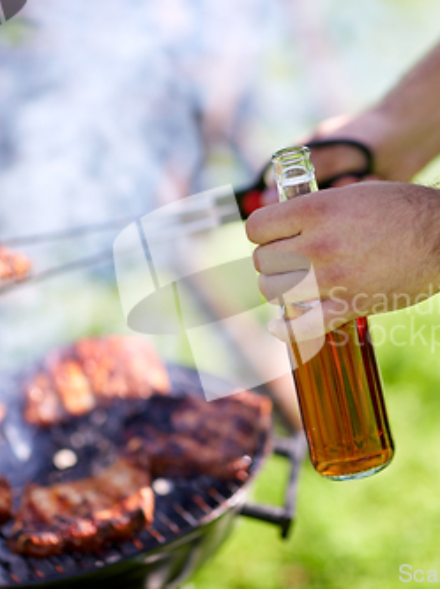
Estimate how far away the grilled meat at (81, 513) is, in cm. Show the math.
Opposite edges: (9, 538), (154, 494)
Real size ≈ 11.5 cm
Apparent size = √((154 - 9)² + (538 - 494)²) = 152 px
Focal length ≈ 1780 px
Distance from the camera = focal length × real size / apparent size = 1780 × 11.5 / 152 = 134.7 cm
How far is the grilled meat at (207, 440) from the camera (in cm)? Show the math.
Opposite edges: (125, 429), (269, 428)
Real size ≈ 11.7 cm
Apparent size = √((269 - 125)² + (429 - 428)²) = 144 px
Distance from the camera = focal length × real size / apparent size = 1780 × 11.7 / 144 = 144.6 cm
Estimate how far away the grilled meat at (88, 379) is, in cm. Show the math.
Opposite edges: (24, 404), (164, 365)
Real size ≈ 12.4 cm
Apparent size = √((164 - 24)² + (404 - 365)²) = 145 px
Distance from the camera = focal length × real size / apparent size = 1780 × 12.4 / 145 = 152.2 cm
